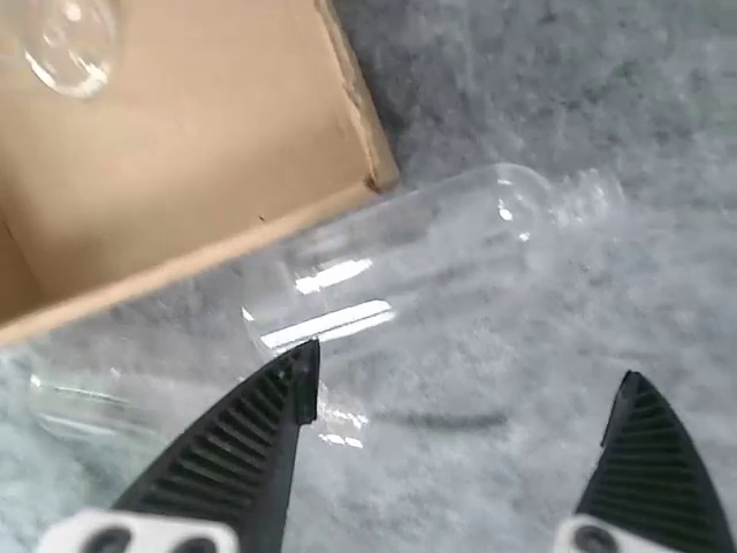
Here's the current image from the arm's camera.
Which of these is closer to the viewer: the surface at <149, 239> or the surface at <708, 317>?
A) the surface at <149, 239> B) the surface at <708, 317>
B
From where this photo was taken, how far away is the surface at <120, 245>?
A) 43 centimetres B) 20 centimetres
B
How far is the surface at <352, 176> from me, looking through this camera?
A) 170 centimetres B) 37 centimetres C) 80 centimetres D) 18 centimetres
D
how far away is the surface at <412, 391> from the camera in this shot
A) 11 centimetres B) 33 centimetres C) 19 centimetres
C
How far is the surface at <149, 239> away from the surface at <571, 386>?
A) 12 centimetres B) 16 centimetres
B
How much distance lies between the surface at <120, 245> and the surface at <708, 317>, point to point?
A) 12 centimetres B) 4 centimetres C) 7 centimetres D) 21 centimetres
D
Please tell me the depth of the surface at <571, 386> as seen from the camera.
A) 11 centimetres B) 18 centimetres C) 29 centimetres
B
